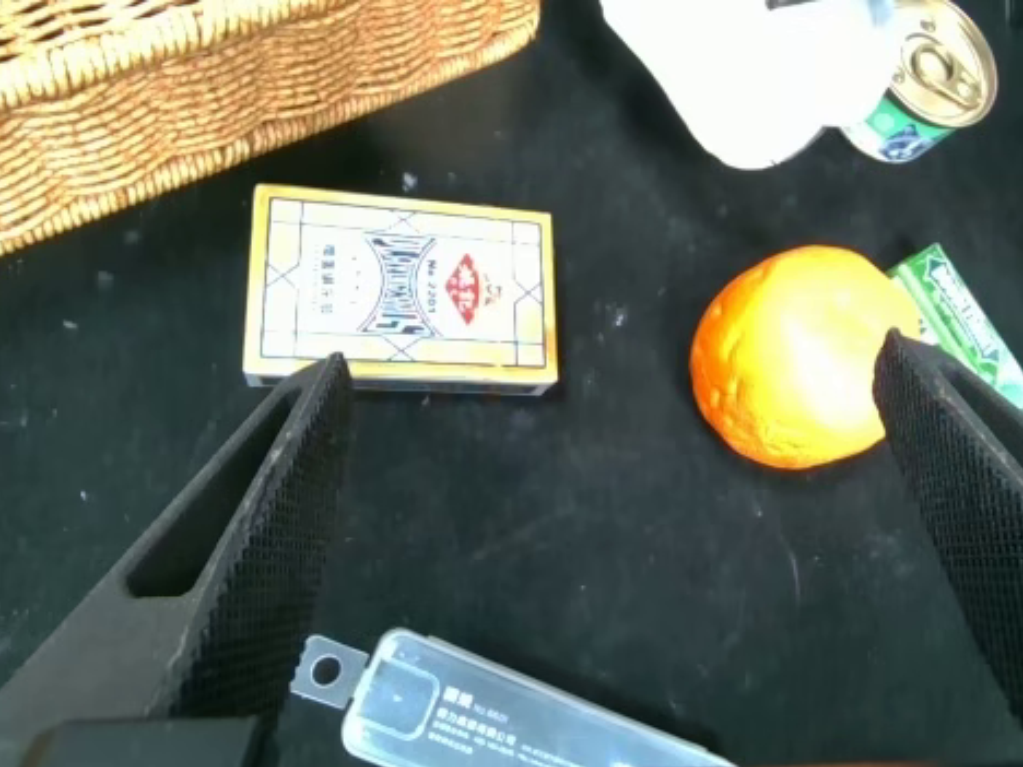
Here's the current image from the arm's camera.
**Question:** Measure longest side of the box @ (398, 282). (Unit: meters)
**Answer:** 0.095

